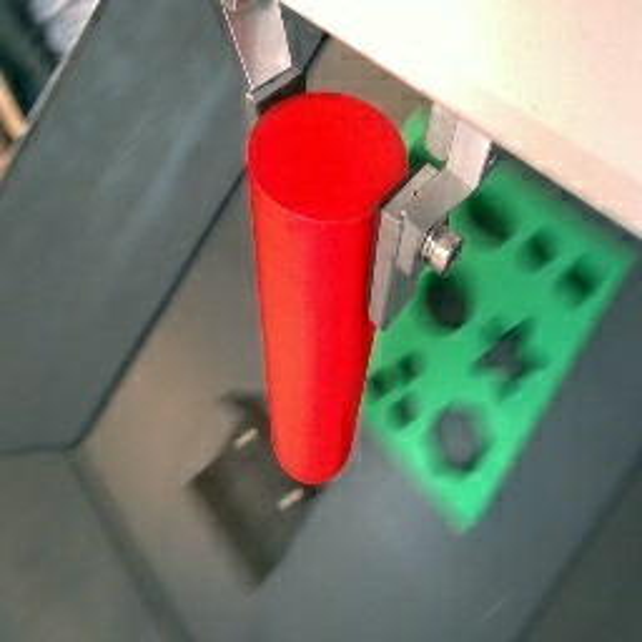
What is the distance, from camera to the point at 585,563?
35.6cm

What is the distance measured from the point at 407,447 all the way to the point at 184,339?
0.309 meters

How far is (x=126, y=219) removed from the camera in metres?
0.498

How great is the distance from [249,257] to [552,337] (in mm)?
348

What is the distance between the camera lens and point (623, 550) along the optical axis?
0.338 meters

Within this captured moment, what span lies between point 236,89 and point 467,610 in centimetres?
51.9

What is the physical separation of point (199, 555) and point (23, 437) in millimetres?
275

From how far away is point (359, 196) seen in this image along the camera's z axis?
4.37 inches

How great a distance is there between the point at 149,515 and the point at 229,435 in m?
0.141

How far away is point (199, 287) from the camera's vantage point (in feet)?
1.727

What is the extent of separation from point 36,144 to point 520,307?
54.5 centimetres

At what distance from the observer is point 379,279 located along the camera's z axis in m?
0.119

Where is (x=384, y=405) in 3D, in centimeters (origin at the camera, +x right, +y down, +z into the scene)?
(7.0, 6.3, 38.7)

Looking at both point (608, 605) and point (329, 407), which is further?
point (608, 605)

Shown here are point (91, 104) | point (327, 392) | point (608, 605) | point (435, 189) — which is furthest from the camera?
point (91, 104)

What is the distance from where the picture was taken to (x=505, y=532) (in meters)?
0.385

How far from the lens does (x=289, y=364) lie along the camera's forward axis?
159 millimetres

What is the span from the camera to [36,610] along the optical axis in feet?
1.456

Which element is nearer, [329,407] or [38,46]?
[329,407]

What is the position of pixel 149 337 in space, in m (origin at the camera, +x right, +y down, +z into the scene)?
(-0.228, 0.017, 0.539)

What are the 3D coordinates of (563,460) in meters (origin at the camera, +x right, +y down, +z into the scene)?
(0.243, 0.102, 0.379)

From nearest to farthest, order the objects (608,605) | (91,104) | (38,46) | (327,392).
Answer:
(327,392) < (608,605) < (91,104) < (38,46)

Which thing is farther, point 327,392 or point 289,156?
point 327,392
